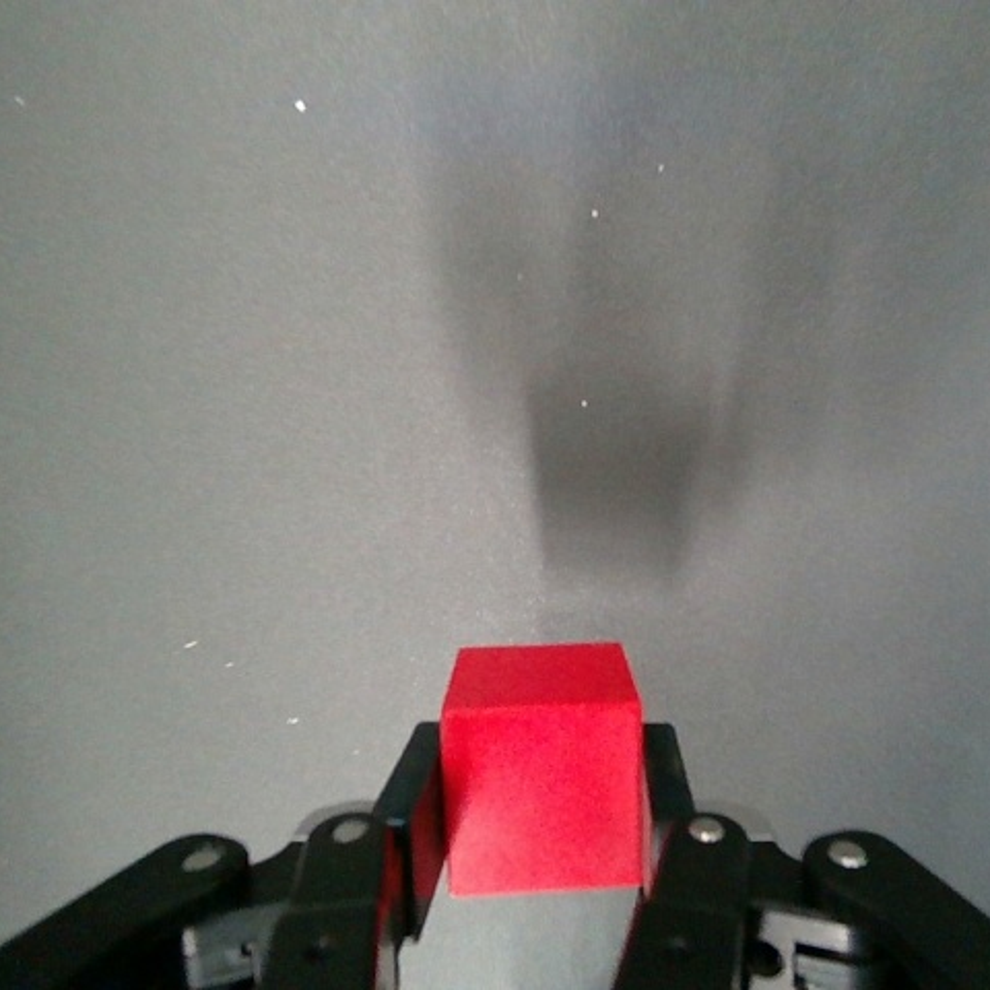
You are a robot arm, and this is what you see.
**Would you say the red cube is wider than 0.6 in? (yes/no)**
yes

